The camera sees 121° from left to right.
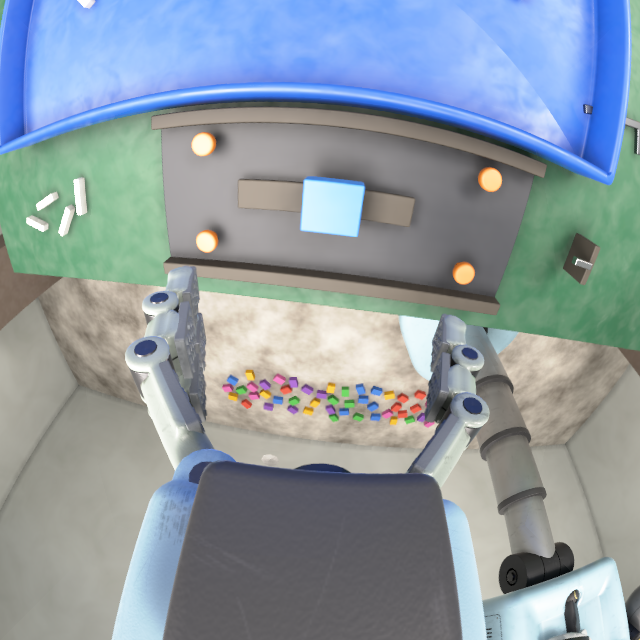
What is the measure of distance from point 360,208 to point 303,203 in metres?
0.057

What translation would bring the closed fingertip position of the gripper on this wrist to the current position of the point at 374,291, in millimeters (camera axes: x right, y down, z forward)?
(67, -33, 220)

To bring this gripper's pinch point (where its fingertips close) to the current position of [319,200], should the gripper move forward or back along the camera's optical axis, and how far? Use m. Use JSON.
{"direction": "forward", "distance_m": 0.137}

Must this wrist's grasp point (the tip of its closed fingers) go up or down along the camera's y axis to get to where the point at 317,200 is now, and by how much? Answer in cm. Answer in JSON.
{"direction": "up", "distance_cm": 11.6}

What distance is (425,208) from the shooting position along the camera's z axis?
321 mm

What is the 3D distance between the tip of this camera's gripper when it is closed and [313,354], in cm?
134.1

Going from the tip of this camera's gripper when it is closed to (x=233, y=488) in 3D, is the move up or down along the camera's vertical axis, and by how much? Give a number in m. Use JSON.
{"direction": "down", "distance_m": 0.021}

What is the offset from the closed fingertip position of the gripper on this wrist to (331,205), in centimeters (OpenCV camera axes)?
(1.1, -11.1, 13.9)

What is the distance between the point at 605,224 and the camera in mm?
301

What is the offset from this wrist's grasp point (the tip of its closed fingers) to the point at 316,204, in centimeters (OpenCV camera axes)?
(-0.3, -11.3, 13.9)

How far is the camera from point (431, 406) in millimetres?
104

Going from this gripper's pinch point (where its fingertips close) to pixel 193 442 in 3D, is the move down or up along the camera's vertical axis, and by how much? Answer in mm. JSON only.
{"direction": "down", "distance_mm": 31}

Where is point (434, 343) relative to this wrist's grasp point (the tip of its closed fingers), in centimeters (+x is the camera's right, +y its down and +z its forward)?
(5.6, 1.3, -0.5)

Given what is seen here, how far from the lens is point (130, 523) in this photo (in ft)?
4.015

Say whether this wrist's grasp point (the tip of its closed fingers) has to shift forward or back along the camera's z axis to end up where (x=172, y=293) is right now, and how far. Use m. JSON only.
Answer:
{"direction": "back", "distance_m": 0.037}

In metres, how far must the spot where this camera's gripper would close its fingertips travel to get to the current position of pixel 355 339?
1.268

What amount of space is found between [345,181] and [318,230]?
0.189ft

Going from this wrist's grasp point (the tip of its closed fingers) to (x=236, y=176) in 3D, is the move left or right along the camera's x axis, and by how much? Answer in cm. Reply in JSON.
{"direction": "left", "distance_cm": 9.8}

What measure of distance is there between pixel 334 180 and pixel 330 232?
0.054 m

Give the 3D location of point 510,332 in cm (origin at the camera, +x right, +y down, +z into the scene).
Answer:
(72.2, 4.7, 99.2)
